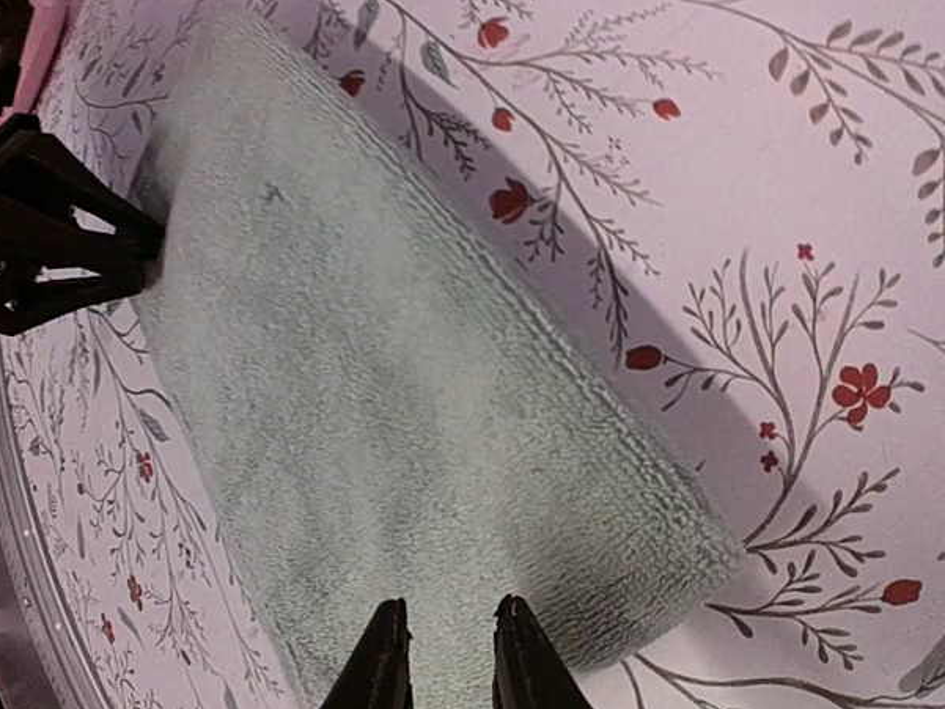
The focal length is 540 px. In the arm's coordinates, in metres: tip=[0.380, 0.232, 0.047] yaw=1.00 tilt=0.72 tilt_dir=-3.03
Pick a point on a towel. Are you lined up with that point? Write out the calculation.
Towel: pixel (401, 431)
Spot straight below the gripper: (513, 573)
Offset right in the picture ≈ -0.031 m
Offset up in the picture ≈ 0.035 m
Picture right, in the arm's axes = (cos(yaw), sin(yaw)) = (cos(1.00), sin(1.00)) = (0.540, 0.841)
Picture up, in the arm's axes = (-sin(yaw), cos(yaw)) = (-0.841, 0.540)
Move = offset right × picture right + offset up × picture up = -0.031 × (0.540, 0.841) + 0.035 × (-0.841, 0.540) = (-0.046, -0.007) m
Target = tip + move = (0.380, 0.232) + (-0.046, -0.007) = (0.334, 0.225) m
Length of the move = √((-0.046)² + (-0.007)²) = 0.047 m
Lined up (within 0.02 m)? 0.047 ≥ 0.02, so no
